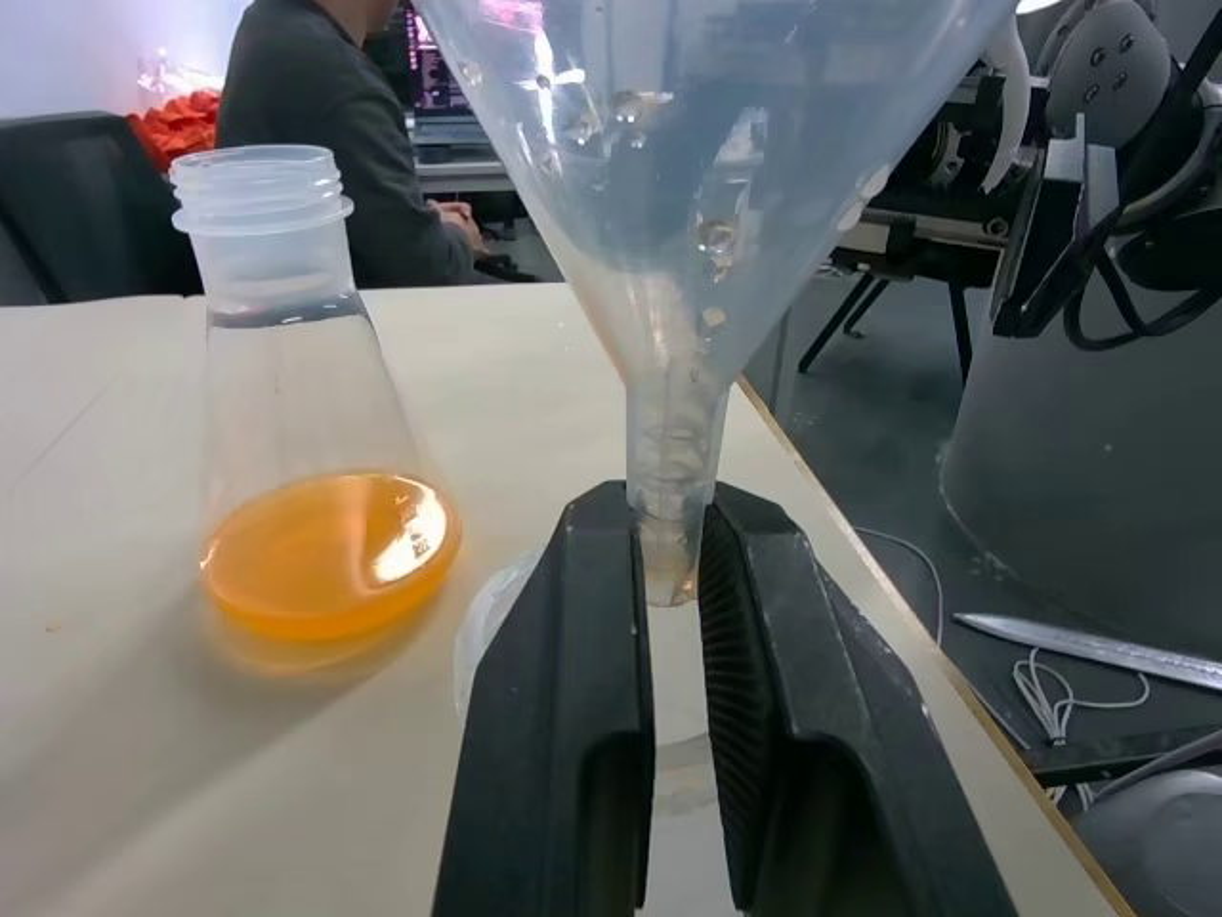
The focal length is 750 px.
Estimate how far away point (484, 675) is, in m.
0.065
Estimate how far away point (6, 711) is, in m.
0.227
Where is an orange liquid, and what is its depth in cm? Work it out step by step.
Location: (337, 587)
Edges: (202, 567), (457, 549)
Apparent span = √((457 − 202)² + (567 − 549)²) = 256 px
Real span ≈ 8.6 cm
Depth = focal length × real span / apparent span = 750 × 8.6 / 256 = 25.2 cm
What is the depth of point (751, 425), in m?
0.392
